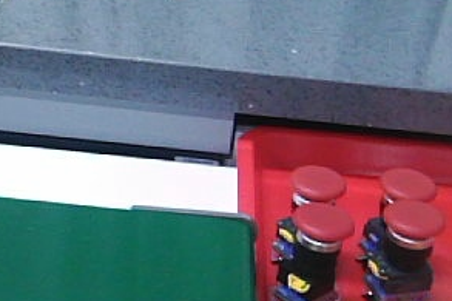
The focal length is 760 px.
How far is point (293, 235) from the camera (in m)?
0.510
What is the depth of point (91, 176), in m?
0.628
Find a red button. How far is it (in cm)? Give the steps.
Location: (327, 223)
Endpoints: (296, 223), (354, 223)
Span in the image = 354 − 296 = 58 px
Real span ≈ 3.5 cm
Distance from the camera = focal length × real span / span in the image = 760 × 3.5 / 58 = 45.9 cm
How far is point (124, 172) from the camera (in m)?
0.638
